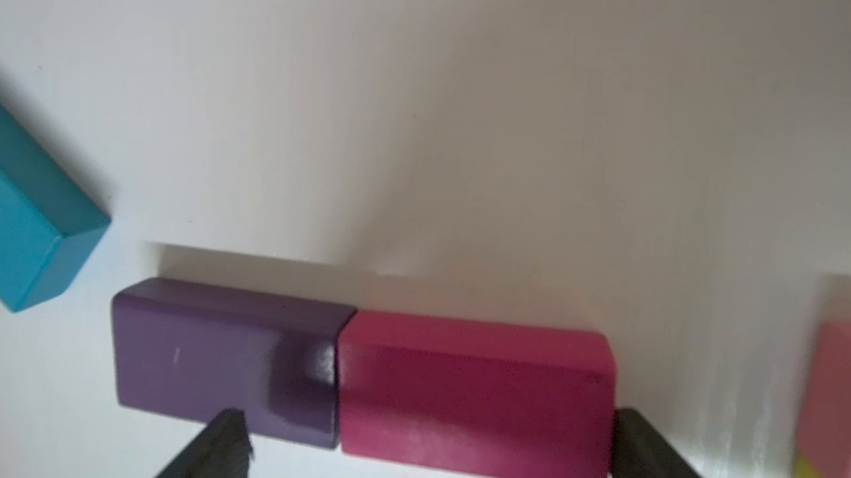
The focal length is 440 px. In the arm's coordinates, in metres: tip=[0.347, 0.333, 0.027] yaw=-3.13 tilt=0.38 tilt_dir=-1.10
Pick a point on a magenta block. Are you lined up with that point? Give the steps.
Magenta block: at (457, 395)
Spot straight below the gripper: (421, 439)
Offset right in the picture: about 0.008 m
Offset up in the picture: about 0.010 m
Picture right, in the arm's axes = (cos(yaw), sin(yaw)) = (cos(-3.13), sin(-3.13)) = (-1.000, -0.012)
Picture up, in the arm's axes = (-sin(yaw), cos(yaw)) = (0.012, -1.000)
Move = offset right * picture right + offset up * picture up = 0.008 * (-1.000, -0.012) + 0.010 * (0.012, -1.000) = (-0.008, -0.010) m
New position = tip + move = (0.347, 0.333) + (-0.008, -0.010) = (0.339, 0.323) m
Length of the move = sqrt((-0.008)^2 + (-0.010)^2) = 0.013 m
Lined up (within 0.02 m)? 0.013 < 0.02, so yes
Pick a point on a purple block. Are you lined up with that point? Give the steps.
Purple block: at (213, 348)
Spot straight below the gripper: (421, 439)
Offset right in the picture: about -0.050 m
Offset up in the picture: about 0.015 m
Picture right, in the arm's axes = (cos(yaw), sin(yaw)) = (cos(-3.13), sin(-3.13)) = (-1.000, -0.012)
Picture up, in the arm's axes = (-sin(yaw), cos(yaw)) = (0.012, -1.000)
Move = offset right * picture right + offset up * picture up = -0.050 * (-1.000, -0.012) + 0.015 * (0.012, -1.000) = (0.050, -0.014) m
New position = tip + move = (0.347, 0.333) + (0.050, -0.014) = (0.397, 0.319) m
Length of the move = sqrt(0.050^2 + (-0.014)^2) = 0.052 m
Lined up (within 0.02 m)? 0.052 >= 0.02, so no
